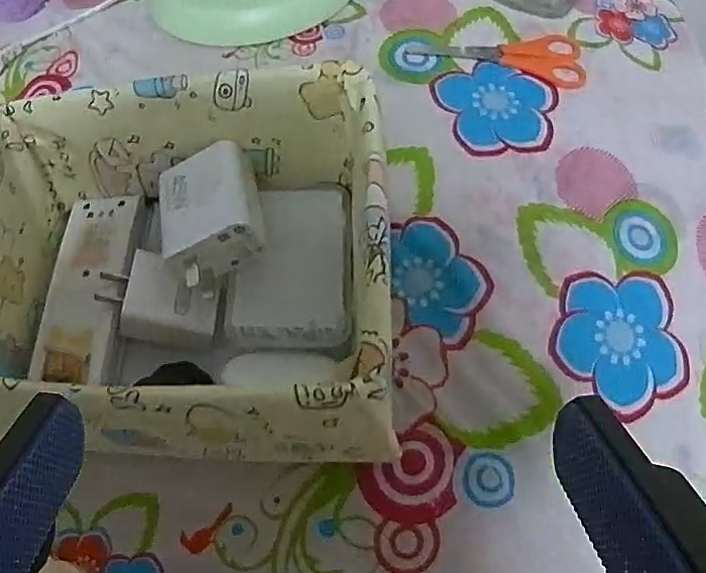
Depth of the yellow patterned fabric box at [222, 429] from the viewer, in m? 0.217 metres.
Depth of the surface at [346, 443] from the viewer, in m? 0.234 metres.
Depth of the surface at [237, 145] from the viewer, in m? 0.297 metres.
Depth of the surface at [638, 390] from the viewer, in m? 0.293 metres.
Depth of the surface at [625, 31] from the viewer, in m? 0.418 metres.
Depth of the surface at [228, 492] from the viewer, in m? 0.279 metres.
